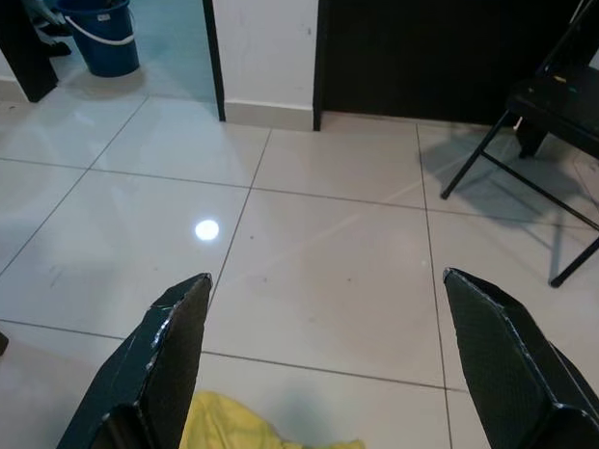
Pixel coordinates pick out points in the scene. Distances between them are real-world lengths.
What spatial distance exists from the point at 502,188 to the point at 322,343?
73.9cm

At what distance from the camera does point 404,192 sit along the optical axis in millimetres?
1131

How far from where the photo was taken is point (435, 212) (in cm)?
108.1

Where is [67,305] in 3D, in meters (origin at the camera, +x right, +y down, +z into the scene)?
(-0.525, 0.184, 0.869)

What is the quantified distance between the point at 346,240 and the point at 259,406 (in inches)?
17.70

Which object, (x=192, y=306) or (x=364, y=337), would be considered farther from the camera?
(x=364, y=337)

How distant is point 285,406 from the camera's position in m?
0.758

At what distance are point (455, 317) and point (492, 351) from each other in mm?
21

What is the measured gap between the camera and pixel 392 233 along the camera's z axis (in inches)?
40.44

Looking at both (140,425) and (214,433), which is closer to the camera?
(140,425)

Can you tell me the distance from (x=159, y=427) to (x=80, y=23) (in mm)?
1629

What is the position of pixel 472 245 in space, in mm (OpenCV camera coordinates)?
(451, 54, 1013)

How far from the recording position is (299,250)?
38.72 inches

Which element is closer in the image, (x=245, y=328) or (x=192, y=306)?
(x=192, y=306)

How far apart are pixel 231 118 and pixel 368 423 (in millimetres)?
994

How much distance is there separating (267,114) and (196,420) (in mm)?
922

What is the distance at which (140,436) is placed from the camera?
0.223 feet

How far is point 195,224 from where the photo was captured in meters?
1.026

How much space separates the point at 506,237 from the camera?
1.034m

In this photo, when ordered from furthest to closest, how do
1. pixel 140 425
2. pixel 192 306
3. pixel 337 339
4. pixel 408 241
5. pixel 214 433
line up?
pixel 408 241 → pixel 337 339 → pixel 214 433 → pixel 192 306 → pixel 140 425

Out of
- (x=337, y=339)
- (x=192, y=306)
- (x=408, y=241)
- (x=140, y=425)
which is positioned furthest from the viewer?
(x=408, y=241)

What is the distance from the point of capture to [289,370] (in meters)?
0.801

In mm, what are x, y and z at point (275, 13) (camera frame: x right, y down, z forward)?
(-69, -597, 1084)
